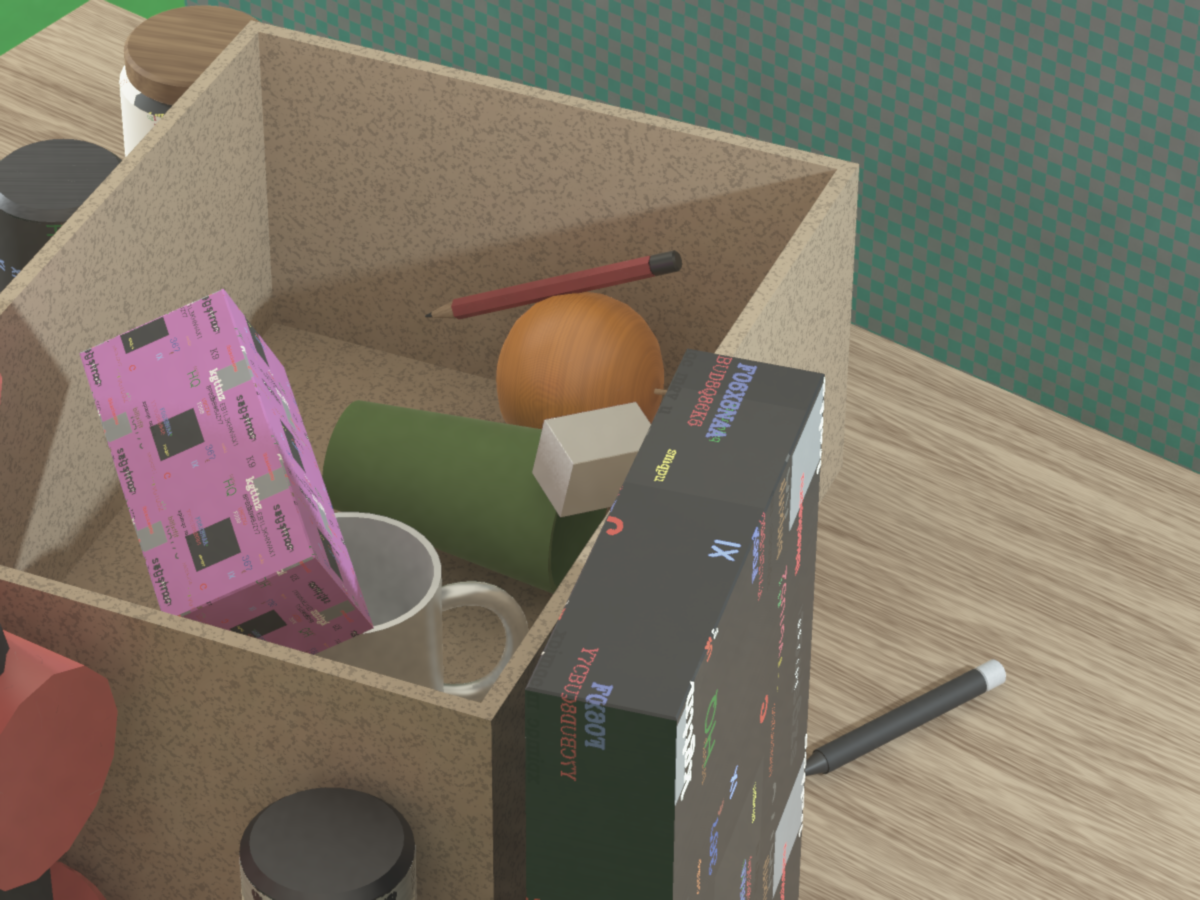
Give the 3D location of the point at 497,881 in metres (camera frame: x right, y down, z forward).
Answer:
(-0.039, 0.166, 1.567)

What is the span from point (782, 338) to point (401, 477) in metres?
0.180

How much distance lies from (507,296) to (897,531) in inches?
8.23

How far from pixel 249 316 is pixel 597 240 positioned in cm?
18.9

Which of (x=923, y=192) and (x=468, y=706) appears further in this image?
(x=923, y=192)

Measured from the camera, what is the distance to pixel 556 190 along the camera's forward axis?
73.60 inches

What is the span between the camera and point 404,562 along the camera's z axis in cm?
172.5

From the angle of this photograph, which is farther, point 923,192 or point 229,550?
point 923,192

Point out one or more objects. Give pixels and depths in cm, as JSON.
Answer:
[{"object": "pencil", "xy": [561, 286], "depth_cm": 183.8}, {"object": "marker", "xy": [905, 718], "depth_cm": 175.3}]

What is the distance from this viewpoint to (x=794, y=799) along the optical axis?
1.587 m

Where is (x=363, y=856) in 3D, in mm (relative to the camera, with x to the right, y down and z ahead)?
(-88, 152, 1523)

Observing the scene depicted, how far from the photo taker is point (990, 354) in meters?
2.066

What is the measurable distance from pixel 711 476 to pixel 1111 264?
1.974 feet

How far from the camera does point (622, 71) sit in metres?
2.126

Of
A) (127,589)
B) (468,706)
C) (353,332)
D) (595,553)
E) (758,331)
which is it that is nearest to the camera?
(595,553)

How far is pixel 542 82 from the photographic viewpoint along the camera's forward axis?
2.168 m

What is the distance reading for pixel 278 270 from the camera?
6.452 ft

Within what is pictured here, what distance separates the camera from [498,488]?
1.775 m
